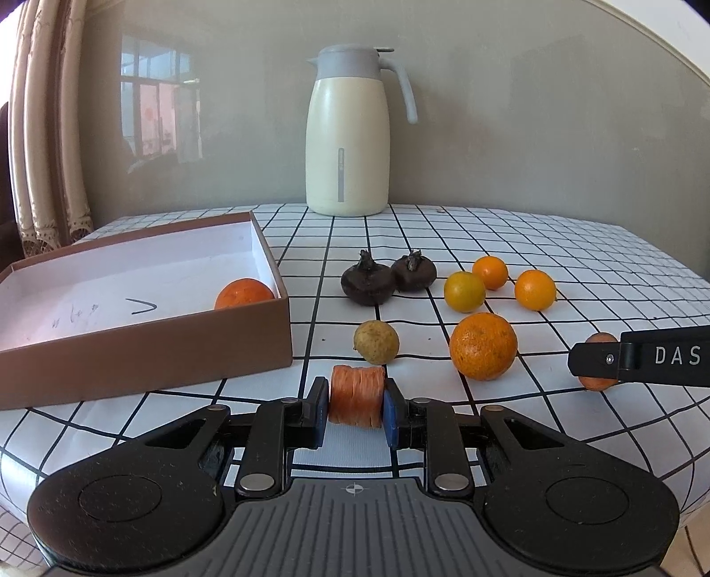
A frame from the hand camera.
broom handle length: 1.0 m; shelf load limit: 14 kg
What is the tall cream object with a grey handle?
It is a jug or thermal pitcher.
Which is farther from the spot the photo was taken from, the spot at [188, 558] or the box at [222, 343]?
box at [222, 343]
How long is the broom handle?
The broom handle is 1.0 m long.
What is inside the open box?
A round orange object is inside the open box.
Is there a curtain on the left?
Yes, there is.
